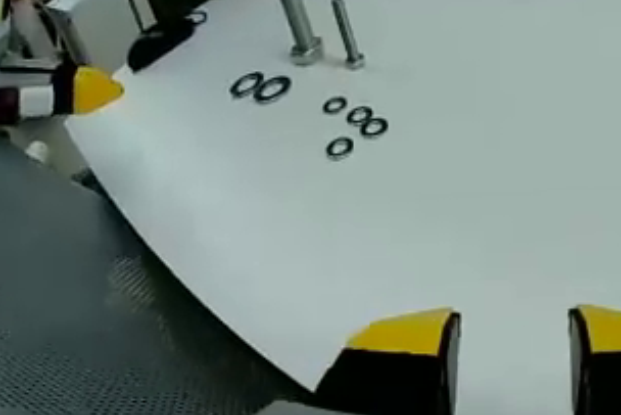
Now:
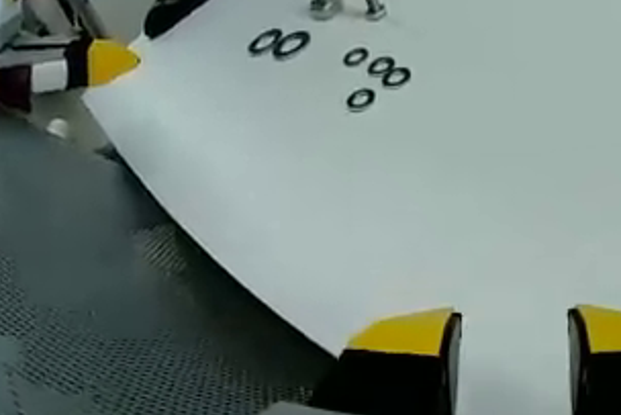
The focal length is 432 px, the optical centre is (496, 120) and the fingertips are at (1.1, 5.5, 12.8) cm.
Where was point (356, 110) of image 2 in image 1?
[335, 157]
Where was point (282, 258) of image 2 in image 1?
[261, 296]
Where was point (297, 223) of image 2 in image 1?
[275, 263]
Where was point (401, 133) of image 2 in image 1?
[379, 181]
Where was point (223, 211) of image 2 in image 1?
[202, 247]
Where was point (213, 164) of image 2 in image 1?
[193, 201]
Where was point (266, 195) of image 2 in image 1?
[246, 234]
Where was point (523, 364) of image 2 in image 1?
[518, 383]
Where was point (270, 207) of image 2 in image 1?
[249, 246]
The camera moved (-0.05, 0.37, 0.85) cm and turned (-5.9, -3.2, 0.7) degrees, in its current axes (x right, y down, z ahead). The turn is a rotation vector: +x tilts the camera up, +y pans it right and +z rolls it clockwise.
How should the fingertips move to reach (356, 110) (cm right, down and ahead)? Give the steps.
In image 1: (335, 157)
Lens distortion: small
With the camera's turn undone = (335, 157) rotated by (5.9, 3.2, -0.7) degrees = (363, 114)
Shift in x = 363 − 356 = 7 px, too small to triangulate
Depth by eye ≈ 25.6 cm
Right of the camera ≈ -8.7 cm
Down from the camera ≈ -0.7 cm
Offset = (right, down, depth) − fingertips = (-8.7, -0.7, 25.6) − (1.1, 5.5, 12.8) = (-9.8, -6.2, 12.8) cm
Between the fingers? no
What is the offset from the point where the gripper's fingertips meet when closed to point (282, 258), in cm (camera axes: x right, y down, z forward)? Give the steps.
In image 1: (261, 296)
Lens distortion: too large to triangulate
Depth by eye ≈ 18.8 cm
Right of the camera ≈ -10.7 cm
Down from the camera ≈ 6.9 cm
Offset = (right, down, depth) − fingertips = (-10.7, 6.9, 18.8) − (1.1, 5.5, 12.8) = (-11.8, 1.4, 6.0) cm
Between the fingers? no
